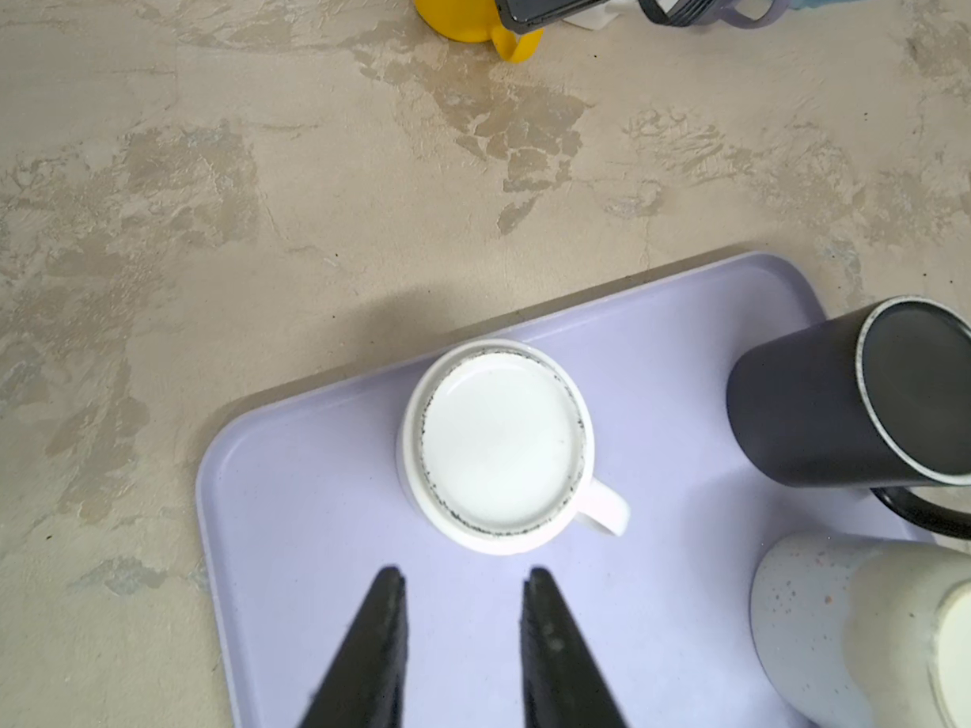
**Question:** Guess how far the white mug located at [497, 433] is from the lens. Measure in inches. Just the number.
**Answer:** 8.7

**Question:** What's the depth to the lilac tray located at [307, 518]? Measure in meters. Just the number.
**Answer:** 0.272

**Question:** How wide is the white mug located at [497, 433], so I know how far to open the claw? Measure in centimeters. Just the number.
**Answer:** 8.1

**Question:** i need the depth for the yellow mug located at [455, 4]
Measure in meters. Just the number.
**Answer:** 0.339

